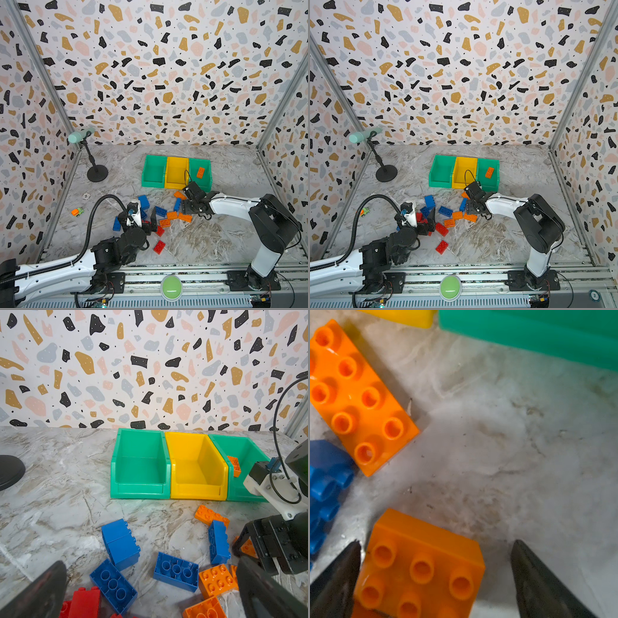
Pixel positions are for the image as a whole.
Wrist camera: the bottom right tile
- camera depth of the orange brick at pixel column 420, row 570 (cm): 7.8
